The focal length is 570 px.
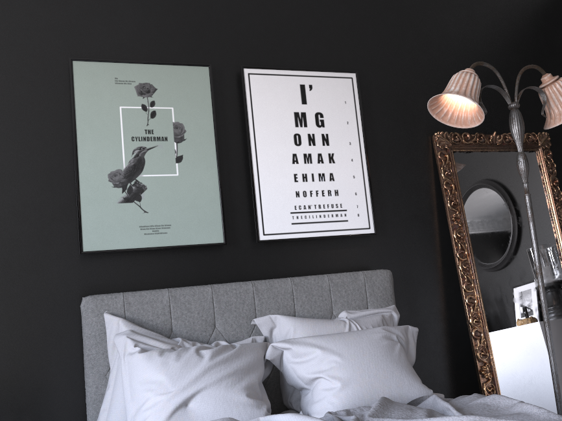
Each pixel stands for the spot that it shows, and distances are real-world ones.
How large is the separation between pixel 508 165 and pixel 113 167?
267cm

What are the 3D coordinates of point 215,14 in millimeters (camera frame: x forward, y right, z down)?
(3547, -401, -1200)

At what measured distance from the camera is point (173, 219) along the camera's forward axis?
3196mm

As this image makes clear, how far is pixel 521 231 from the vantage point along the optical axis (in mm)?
3935

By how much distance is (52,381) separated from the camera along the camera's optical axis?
9.52ft

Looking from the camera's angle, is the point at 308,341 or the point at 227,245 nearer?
the point at 308,341

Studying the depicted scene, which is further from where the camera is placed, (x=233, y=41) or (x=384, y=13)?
(x=384, y=13)

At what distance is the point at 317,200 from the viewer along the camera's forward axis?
3506 mm

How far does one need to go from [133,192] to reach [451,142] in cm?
212

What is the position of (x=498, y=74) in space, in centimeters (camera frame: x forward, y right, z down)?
(334, 126, -79)

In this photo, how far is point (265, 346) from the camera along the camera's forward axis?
287 cm

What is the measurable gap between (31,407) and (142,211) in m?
1.13

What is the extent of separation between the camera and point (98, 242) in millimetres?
3045

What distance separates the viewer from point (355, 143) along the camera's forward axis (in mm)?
3662

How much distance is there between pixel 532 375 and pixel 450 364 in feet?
1.75

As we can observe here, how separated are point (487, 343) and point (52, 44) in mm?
3124

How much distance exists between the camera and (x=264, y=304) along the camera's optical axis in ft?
10.4

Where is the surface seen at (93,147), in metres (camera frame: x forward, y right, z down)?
(3.12, -1.01, -0.34)

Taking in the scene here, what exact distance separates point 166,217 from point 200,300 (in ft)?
1.65

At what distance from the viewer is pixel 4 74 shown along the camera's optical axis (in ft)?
10.1

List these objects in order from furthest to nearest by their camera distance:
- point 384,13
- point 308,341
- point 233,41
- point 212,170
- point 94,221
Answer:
point 384,13
point 233,41
point 212,170
point 94,221
point 308,341

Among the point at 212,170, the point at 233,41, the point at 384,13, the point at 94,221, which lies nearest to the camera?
the point at 94,221

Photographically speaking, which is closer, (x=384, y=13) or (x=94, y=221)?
(x=94, y=221)
